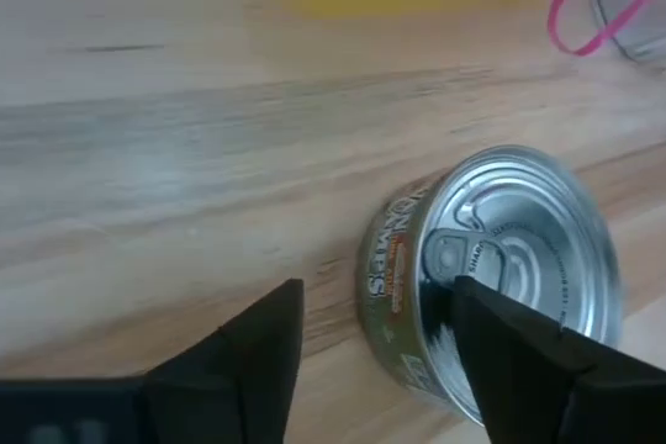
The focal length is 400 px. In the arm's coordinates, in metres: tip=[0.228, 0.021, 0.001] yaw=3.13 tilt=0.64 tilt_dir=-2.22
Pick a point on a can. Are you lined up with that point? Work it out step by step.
Can: at (496, 221)
Going straight down, the gripper lands at: (381, 295)
Offset right in the picture ≈ 0.030 m
Offset up in the picture ≈ 0.021 m
Picture right, in the arm's axes = (cos(yaw), sin(yaw)) = (cos(3.13), sin(3.13)) = (-1.000, 0.012)
Picture up, in the arm's axes = (-sin(yaw), cos(yaw)) = (-0.012, -1.000)
Move = offset right * picture right + offset up * picture up = 0.030 * (-1.000, 0.012) + 0.021 * (-0.012, -1.000) = (-0.030, -0.021) m
Goal = tip + move = (0.228, 0.021) + (-0.030, -0.021) = (0.198, 0.000) m
Length of the move = sqrt((-0.030)^2 + (-0.021)^2) = 0.037 m
Lined up (within 0.02 m)? 0.037 >= 0.02, so no
